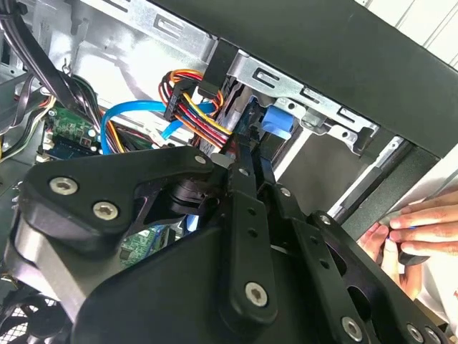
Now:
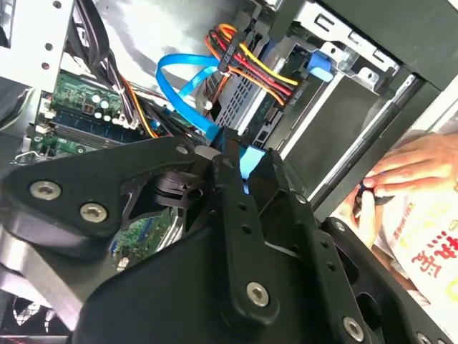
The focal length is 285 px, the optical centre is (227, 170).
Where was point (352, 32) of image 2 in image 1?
[305, 88]
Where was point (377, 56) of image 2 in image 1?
[344, 115]
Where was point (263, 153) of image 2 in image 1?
hidden
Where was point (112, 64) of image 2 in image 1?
[91, 103]
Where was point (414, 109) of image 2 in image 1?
[404, 177]
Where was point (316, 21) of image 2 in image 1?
[256, 76]
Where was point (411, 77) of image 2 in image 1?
[396, 139]
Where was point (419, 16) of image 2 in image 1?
[393, 70]
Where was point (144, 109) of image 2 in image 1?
[125, 145]
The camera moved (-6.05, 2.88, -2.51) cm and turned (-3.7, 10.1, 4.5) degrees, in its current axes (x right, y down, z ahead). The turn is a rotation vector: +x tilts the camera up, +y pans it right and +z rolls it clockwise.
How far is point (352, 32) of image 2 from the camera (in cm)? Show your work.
Same point in image 1: (305, 88)
Lens distortion: small
Corrected for the turn = (305, 88) rotated by (3.7, -10.1, -4.5) degrees = (247, 67)
Disparity in x = 247 - 352 = -105 px
Pixels from centre = 247 - 227 = 20 px
Depth = (focal length * move right - pixels from centre * move ahead) / disparity = (285 * (-6.05) - 20 * (-2.51)) / (-105) = (-1724.25 - (-50.2)) / (-105) = -1674.05 / (-105) = 15.9 cm
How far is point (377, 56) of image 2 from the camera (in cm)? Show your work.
Same point in image 1: (344, 115)
Lens distortion: small
Corrected for the turn = (344, 115) rotated by (3.7, -10.1, -4.5) degrees = (285, 92)
Disparity in x = 285 - 377 = -92 px
Pixels from centre = 285 - 227 = 58 px
Depth = (focal length * move right - pixels from centre * move ahead) / disparity = (285 * (-6.05) - 58 * (-2.51)) / (-92) = (-1724.25 - (-145.58)) / (-92) = -1578.67 / (-92) = 17.2 cm
